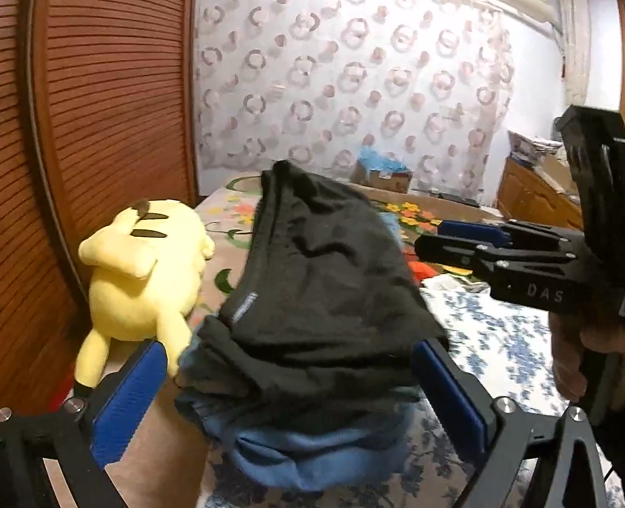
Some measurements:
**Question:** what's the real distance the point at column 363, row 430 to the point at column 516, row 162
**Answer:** I get 2309mm.

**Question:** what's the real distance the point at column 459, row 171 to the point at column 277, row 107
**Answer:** I get 1353mm.

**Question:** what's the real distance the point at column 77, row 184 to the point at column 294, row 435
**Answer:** I get 681mm.

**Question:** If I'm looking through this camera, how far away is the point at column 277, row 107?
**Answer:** About 1804mm from the camera.

